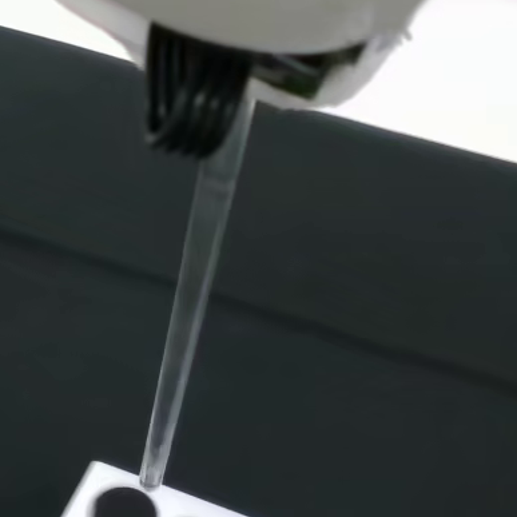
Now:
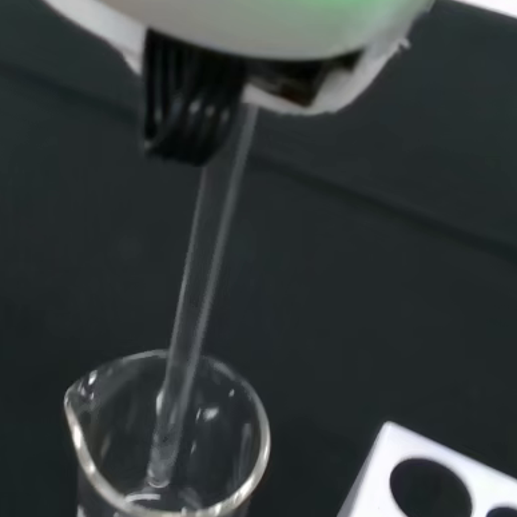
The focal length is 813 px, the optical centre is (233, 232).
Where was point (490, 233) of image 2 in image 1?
[256, 301]
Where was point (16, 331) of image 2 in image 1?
out of view
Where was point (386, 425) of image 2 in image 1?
[92, 464]
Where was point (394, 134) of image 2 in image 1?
[181, 221]
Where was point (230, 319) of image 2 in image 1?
[11, 394]
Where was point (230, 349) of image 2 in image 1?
[7, 420]
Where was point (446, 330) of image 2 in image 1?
[206, 388]
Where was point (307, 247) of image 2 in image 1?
[90, 325]
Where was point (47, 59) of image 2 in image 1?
out of view
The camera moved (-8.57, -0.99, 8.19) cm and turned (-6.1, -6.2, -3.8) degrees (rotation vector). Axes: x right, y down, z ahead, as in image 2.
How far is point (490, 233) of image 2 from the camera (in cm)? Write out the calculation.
In image 1: (256, 301)
Lens distortion: small
Corrected for the turn = (256, 301) rotated by (6.1, 6.2, 3.8) degrees = (343, 219)
Shift in x = 343 - 490 = -147 px
Pixels from centre = 343 - 233 = 110 px
Depth = (focal length * move right - pixels from centre * move ahead) / shift = (813 * (-8.57) - 110 * 8.19) / (-147) = (-6967.41 - 900.9) / (-147) = -7868.31 / (-147) = 53.5 cm
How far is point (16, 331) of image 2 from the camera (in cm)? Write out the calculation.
In image 1: out of view, so can't triangulate
Estimated depth ≈ 42.4 cm
